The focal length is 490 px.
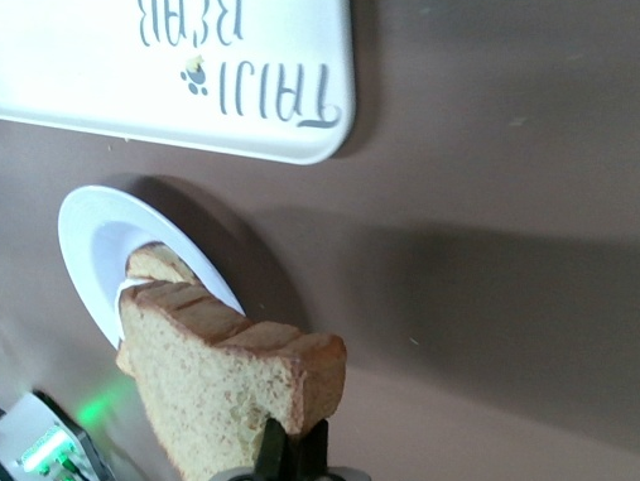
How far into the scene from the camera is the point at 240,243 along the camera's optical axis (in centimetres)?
33.4

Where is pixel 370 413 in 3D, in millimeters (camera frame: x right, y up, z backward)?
(36, -124, -342)

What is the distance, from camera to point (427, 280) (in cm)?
25.9

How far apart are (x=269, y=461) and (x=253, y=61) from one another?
196 mm

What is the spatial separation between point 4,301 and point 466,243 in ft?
2.393

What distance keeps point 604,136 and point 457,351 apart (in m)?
0.137

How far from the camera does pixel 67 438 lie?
0.859m

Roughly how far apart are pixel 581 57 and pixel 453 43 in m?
0.048

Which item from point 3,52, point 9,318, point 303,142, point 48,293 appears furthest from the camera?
point 9,318

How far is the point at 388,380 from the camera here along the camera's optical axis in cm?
31.5

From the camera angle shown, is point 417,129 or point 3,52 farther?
point 3,52

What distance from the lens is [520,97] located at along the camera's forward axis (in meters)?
0.192

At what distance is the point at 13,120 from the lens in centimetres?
41.0

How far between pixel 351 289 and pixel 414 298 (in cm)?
4.2

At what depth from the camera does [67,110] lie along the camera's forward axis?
0.372 m

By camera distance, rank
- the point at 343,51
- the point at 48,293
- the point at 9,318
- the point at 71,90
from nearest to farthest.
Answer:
the point at 343,51
the point at 71,90
the point at 48,293
the point at 9,318

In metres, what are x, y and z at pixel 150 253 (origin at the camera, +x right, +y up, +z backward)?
(-0.128, -0.010, -0.371)

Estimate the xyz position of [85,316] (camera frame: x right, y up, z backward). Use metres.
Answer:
(-0.271, -0.088, -0.564)

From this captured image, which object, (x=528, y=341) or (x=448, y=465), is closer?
(x=528, y=341)

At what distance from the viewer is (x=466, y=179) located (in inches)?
8.67

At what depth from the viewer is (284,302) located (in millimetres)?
337

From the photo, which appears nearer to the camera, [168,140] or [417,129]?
[417,129]

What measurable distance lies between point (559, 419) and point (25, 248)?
1.851ft
